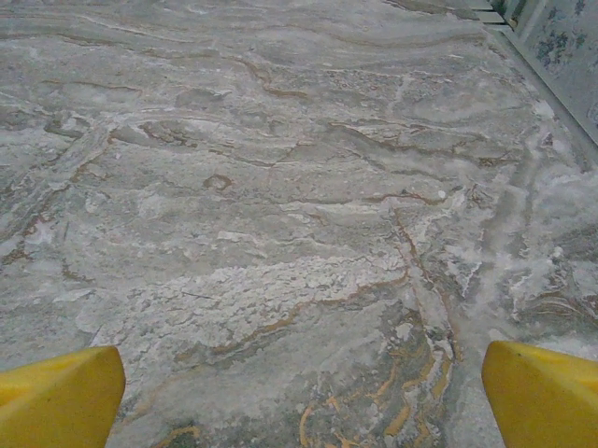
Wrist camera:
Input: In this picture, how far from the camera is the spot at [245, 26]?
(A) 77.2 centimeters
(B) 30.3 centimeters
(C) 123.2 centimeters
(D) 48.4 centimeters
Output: (B)
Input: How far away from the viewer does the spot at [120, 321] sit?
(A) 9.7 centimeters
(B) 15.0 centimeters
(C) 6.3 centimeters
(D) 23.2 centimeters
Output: (B)
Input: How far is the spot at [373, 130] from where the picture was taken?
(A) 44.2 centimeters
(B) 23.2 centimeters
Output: (B)
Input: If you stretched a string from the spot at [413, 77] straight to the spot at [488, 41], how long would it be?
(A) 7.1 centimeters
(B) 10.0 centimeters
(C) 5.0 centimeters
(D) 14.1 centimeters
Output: (B)
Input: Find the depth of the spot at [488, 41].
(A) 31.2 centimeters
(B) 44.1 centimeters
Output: (A)
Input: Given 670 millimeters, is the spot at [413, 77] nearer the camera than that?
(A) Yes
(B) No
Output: (A)
